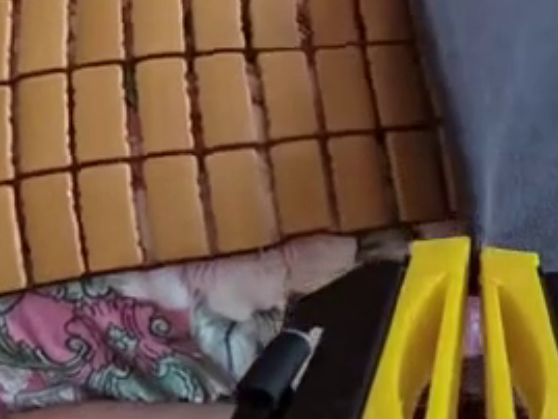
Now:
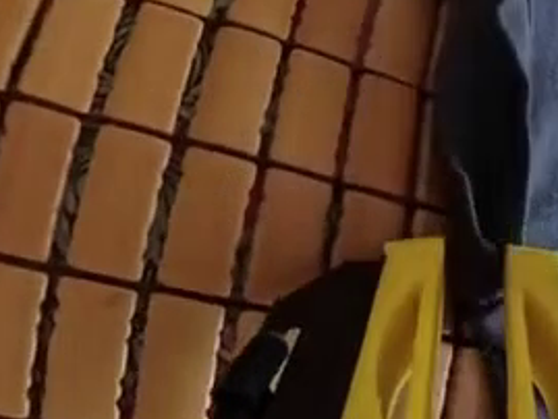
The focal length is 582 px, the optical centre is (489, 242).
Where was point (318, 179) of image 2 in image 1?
out of view
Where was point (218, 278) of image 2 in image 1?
out of view
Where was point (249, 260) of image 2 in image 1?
out of view
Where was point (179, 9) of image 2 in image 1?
out of view
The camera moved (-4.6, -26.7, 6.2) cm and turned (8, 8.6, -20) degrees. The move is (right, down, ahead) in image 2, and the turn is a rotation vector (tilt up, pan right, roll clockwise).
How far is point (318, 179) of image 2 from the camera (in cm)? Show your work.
Match in image 1: out of view, so can't triangulate
Estimated depth ~ 17.0 cm
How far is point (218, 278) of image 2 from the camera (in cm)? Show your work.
Match in image 1: out of view, so can't triangulate
Estimated depth ~ 15.1 cm
